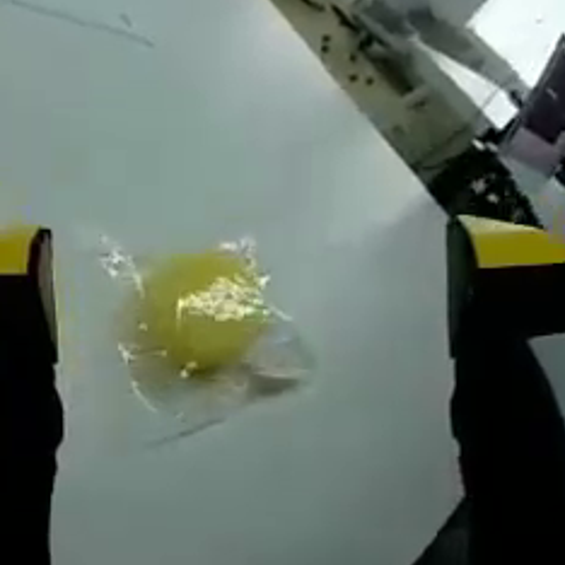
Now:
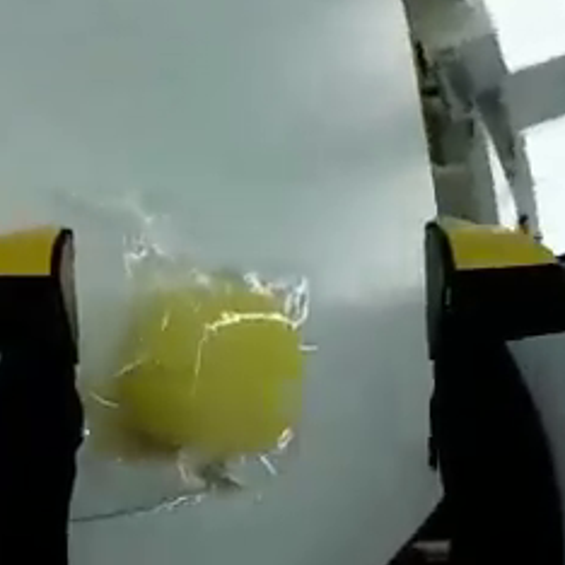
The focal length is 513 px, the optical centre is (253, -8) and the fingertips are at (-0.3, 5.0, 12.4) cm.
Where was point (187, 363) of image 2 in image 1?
[176, 318]
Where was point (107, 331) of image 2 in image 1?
[98, 316]
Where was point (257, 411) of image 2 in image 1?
[261, 339]
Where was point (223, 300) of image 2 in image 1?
[196, 266]
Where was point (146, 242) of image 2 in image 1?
[118, 254]
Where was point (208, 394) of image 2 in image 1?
[206, 335]
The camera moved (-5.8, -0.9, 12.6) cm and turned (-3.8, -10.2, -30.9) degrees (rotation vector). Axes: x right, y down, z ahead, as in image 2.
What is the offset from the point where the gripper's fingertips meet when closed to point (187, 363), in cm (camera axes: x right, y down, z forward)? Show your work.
Same point in image 1: (176, 318)
Lens distortion: too large to triangulate
Estimated depth ≈ 14.3 cm
Right of the camera ≈ -2.3 cm
Down from the camera ≈ 12.9 cm
Offset = (right, down, depth) - fingertips = (-2.3, 12.9, 14.3) - (-0.3, 5.0, 12.4) = (-2.0, 7.9, 1.9) cm
Between the fingers? no
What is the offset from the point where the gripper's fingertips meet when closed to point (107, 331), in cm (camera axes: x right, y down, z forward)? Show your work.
Same point in image 1: (98, 316)
Lens distortion: too large to triangulate
Estimated depth ≈ 15.8 cm
Right of the camera ≈ -5.5 cm
Down from the camera ≈ 12.9 cm
Offset = (right, down, depth) - fingertips = (-5.5, 12.9, 15.8) - (-0.3, 5.0, 12.4) = (-5.2, 7.9, 3.4) cm
Between the fingers? no
